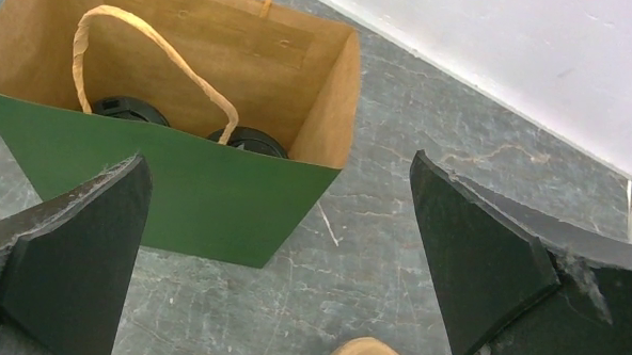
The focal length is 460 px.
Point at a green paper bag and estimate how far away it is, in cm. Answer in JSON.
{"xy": [269, 53], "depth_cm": 35.3}
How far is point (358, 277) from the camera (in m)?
0.506
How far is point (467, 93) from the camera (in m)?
0.690
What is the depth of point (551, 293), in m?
0.072
